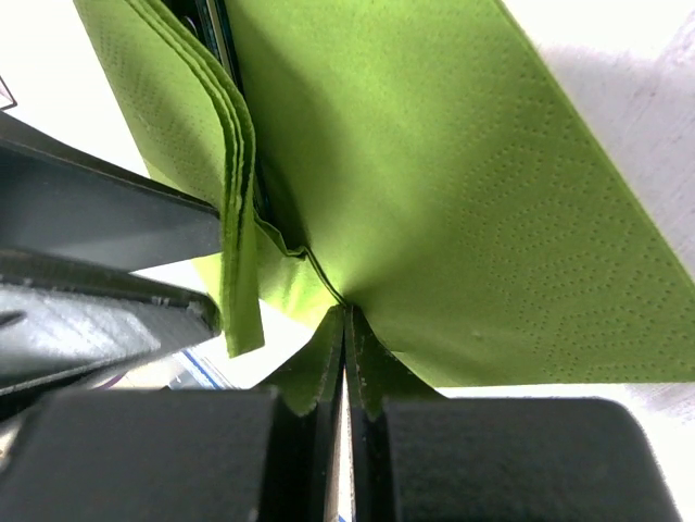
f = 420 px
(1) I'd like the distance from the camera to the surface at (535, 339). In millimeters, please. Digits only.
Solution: 120
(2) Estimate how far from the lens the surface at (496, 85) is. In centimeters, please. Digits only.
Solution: 8.7
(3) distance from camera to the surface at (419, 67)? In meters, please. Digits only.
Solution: 0.093
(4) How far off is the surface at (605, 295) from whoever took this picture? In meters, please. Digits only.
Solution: 0.101
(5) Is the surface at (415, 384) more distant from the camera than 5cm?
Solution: Yes.
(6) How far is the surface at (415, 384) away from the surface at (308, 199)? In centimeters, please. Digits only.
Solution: 7.7
